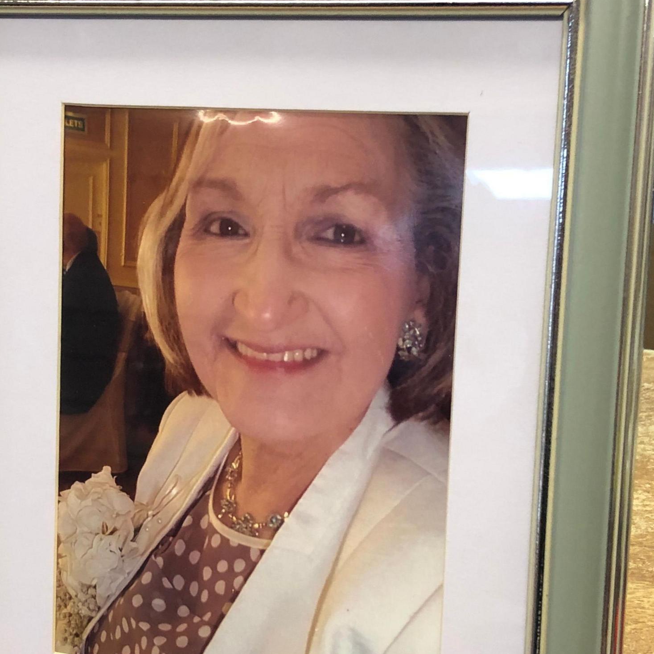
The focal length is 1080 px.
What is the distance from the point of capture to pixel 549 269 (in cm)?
40

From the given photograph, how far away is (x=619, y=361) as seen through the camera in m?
0.39

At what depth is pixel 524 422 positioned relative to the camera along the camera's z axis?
402mm

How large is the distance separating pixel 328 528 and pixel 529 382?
101 millimetres

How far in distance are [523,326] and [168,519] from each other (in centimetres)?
17

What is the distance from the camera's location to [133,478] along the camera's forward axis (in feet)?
1.49

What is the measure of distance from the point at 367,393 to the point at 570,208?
4.1 inches

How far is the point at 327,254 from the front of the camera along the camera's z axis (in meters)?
0.42

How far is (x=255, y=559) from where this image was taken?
440 mm

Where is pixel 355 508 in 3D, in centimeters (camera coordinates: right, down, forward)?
(1, 7, 43)

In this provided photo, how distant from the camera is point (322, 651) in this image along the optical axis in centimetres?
43

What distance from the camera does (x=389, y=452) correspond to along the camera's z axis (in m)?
0.42

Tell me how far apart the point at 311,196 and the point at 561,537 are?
0.52ft

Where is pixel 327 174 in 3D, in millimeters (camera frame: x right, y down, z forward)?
(0, -58, 416)

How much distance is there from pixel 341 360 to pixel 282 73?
0.37 ft

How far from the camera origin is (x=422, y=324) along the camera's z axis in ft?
1.35

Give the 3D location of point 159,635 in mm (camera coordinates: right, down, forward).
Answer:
(-71, 131, 448)

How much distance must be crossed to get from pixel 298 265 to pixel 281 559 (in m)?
0.12
